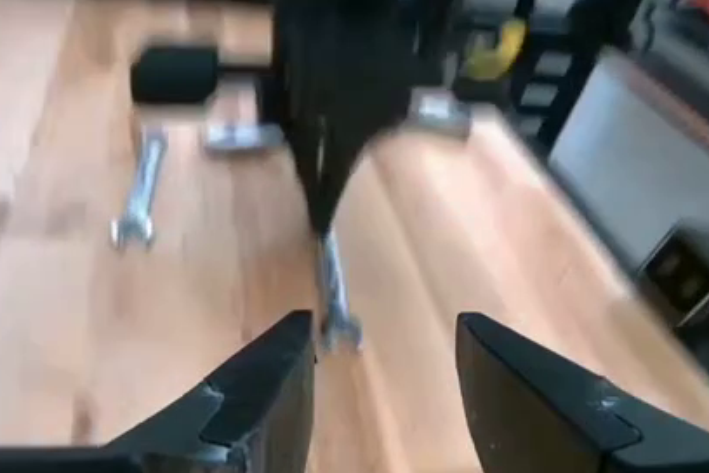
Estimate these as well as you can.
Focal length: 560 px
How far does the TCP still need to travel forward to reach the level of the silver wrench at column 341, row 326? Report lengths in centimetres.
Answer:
Approx. 15.4 centimetres.
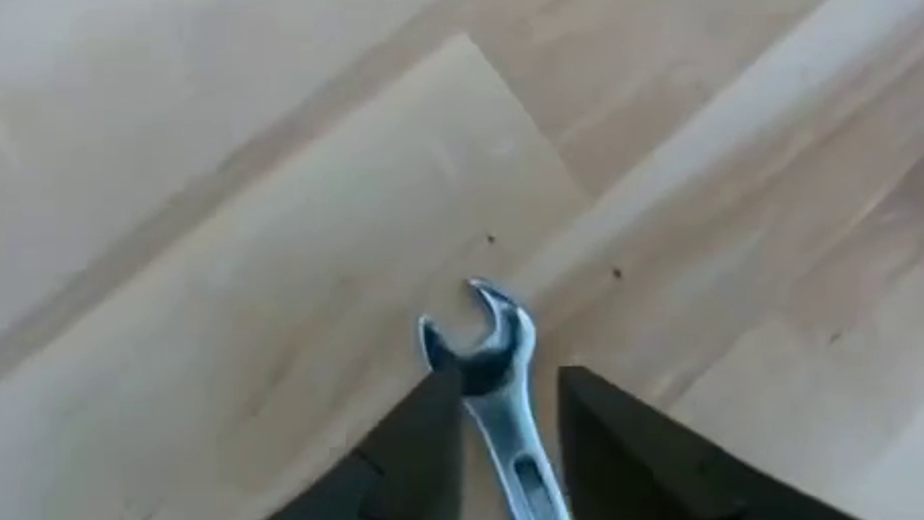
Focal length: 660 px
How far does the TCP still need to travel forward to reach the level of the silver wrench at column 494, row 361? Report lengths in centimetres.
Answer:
Approx. 1.4 centimetres.
